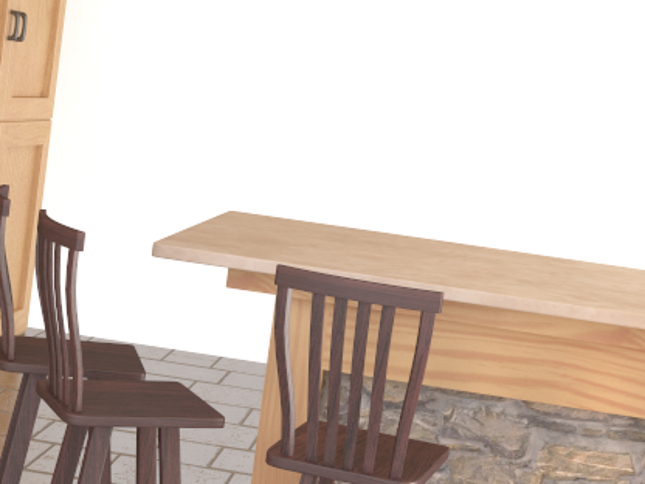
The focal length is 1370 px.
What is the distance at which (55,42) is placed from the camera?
8223mm

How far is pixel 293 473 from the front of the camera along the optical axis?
4.01m

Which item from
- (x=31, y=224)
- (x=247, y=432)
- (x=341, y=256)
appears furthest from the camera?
(x=31, y=224)

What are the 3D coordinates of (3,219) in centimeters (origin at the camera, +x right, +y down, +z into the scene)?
(-90, -6, 390)

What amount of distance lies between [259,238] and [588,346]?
1.08 meters

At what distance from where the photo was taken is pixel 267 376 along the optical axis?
157 inches

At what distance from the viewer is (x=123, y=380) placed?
3918 mm

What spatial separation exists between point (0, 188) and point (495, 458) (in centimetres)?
167

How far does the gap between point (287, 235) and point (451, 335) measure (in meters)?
0.79

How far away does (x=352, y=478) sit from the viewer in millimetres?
3296

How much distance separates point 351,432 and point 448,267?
3.34 feet

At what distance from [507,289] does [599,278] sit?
673 mm

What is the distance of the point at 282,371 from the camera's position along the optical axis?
3.31 m

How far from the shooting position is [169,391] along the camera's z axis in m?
3.86

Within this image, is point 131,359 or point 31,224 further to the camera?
point 31,224

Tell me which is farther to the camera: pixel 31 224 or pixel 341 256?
pixel 31 224

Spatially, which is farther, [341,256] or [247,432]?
[247,432]

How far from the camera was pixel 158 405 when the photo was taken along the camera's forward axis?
3689 millimetres

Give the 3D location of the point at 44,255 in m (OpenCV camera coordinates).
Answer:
(-0.72, 0.03, 3.59)

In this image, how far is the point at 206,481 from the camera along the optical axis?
19.6 feet

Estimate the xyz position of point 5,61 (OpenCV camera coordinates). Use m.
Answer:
(-1.71, -0.98, 7.42)

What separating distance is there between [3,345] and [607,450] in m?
1.79

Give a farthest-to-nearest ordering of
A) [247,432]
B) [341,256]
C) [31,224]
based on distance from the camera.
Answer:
[31,224] > [247,432] > [341,256]
